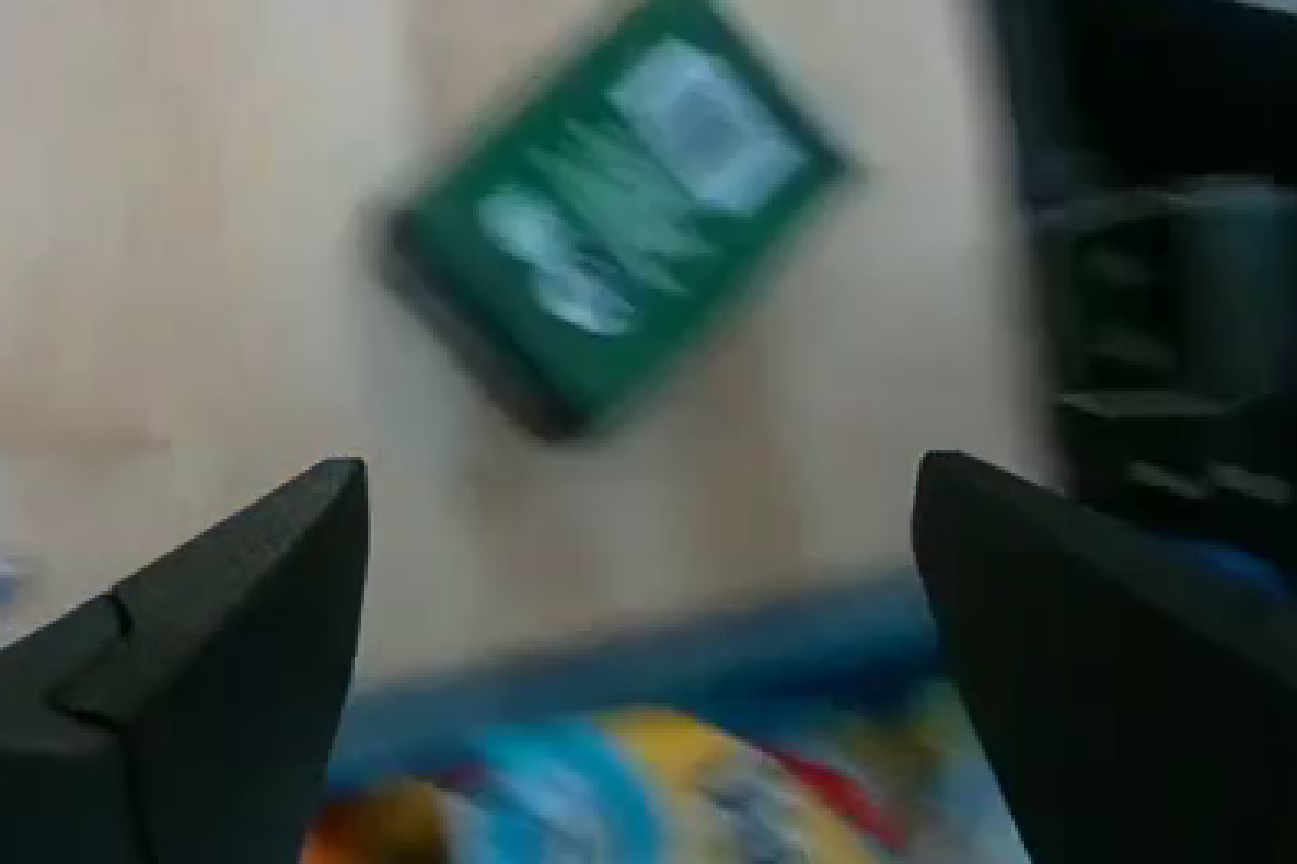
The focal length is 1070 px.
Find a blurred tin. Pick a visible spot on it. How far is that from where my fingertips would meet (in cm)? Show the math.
Where the fingertips would meet: pixel (647, 498), depth ≈ 11.0 cm
Blurred tin: pixel (615, 198), depth ≈ 19.7 cm
Forward = object depth - fingertip depth = 19.7 - 11.0 = 8.7 cm
Right of the fingertips ≈ 0.2 cm
Down from the fingertips ≈ -4.0 cm
Total distance = √(forward² + right² + down²) = √(8.7² + 0.2² + (-4.0)²) = 9.6 cm
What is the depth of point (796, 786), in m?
0.140
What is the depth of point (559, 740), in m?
0.136
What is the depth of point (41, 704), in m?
0.060
